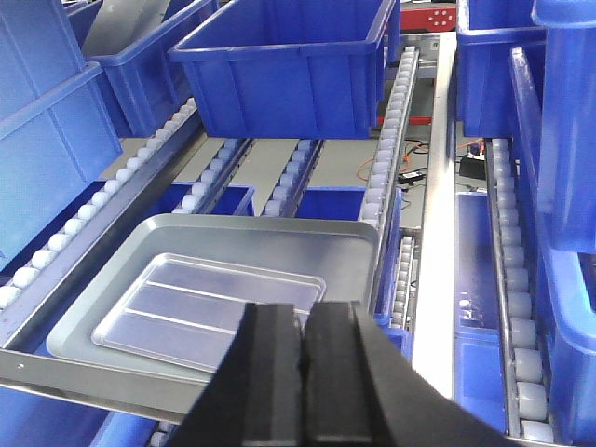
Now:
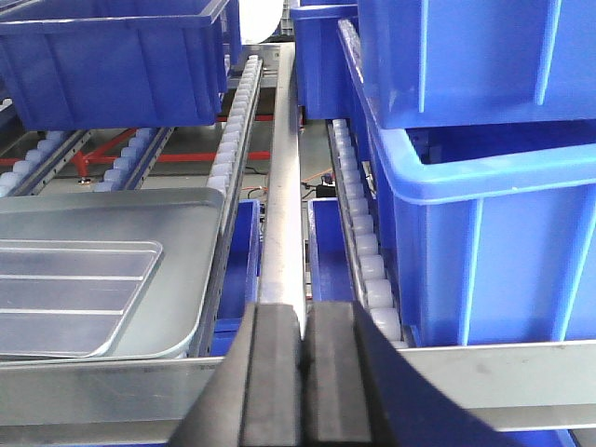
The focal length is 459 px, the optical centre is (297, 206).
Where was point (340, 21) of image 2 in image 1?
[513, 49]
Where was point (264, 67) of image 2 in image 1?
[420, 58]
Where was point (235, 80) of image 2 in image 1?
[390, 72]
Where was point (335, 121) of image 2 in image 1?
[495, 140]
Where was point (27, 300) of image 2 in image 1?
[221, 319]
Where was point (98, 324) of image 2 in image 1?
hidden
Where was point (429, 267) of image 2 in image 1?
[585, 389]
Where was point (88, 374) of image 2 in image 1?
hidden
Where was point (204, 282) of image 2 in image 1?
hidden
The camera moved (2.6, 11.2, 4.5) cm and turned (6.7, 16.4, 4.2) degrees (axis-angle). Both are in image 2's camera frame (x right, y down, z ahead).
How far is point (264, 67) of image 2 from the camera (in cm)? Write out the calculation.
Match in image 1: (420, 58)
Lens distortion: small
Corrected for the turn = (420, 58) rotated by (-6.7, -16.4, -4.2) degrees = (276, 116)
Disparity in y = 116 - 67 = 49 px
Pixels from centre = 116 - 206 = -90 px
Depth = (focal length * move down - pixels from centre * move ahead) / disparity = (459 * 11.2 - (-90) * 4.5) / 49 = (5140.8 - (-405)) / 49 = 5545.8 / 49 = 113.2 cm
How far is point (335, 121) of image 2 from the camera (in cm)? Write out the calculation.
Match in image 1: (495, 140)
Lens distortion: small
Corrected for the turn = (495, 140) rotated by (-6.7, -16.4, -4.2) degrees = (349, 189)
Disparity in y = 189 - 121 = 68 px
Pixels from centre = 189 - 206 = -17 px
Depth = (focal length * move down - pixels from centre * move ahead) / disparity = (459 * 11.2 - (-17) * 4.5) / 68 = (5140.8 - (-76.5)) / 68 = 5217.3 / 68 = 76.7 cm
